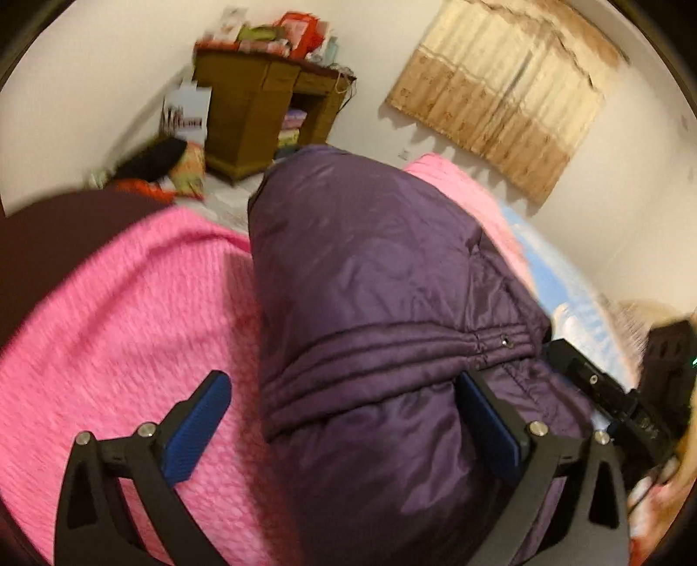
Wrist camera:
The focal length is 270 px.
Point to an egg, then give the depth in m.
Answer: Egg not found.
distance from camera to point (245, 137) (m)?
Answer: 1.143
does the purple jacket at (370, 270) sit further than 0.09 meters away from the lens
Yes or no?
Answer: Yes.
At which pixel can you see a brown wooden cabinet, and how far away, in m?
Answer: (257, 109), 1.054 meters
